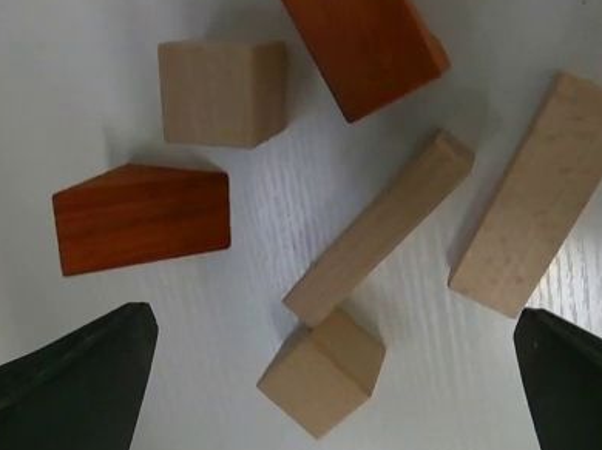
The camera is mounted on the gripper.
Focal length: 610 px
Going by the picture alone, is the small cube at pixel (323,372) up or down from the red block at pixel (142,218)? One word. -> Down
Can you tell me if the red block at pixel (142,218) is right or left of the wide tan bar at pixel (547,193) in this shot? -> Left
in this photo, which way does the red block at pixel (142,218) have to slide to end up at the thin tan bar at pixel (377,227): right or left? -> Right
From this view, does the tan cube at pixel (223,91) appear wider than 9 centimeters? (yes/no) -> No
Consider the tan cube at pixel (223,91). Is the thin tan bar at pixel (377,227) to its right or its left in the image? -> Right
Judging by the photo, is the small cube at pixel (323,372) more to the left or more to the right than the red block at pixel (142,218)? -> Right
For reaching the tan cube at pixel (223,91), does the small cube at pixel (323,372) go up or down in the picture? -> Up
